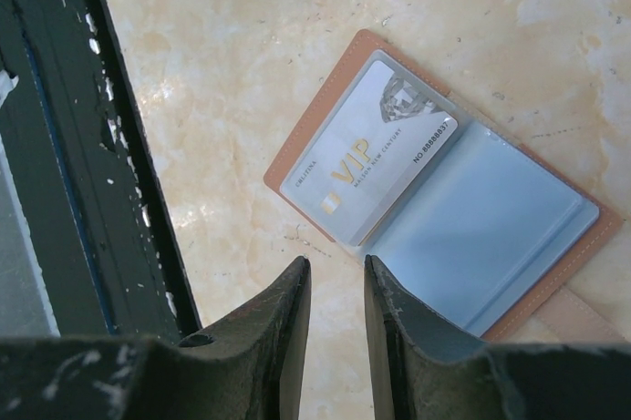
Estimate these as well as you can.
the silver VIP card at pixel (371,144) actual length: 9.2cm.
estimated width of the silver VIP card at pixel (371,144): 5.7cm.
the marbled table at pixel (599,62) camera depth: 17.8cm.
camera range to the silver VIP card at pixel (371,144): 20.6cm.
